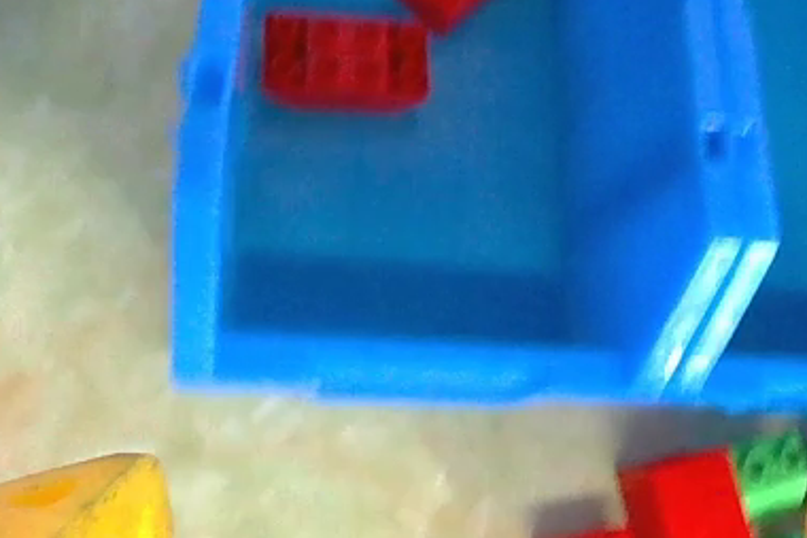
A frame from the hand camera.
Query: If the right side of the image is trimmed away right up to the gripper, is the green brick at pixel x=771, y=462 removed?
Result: yes
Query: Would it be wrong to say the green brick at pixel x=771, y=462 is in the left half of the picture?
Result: yes
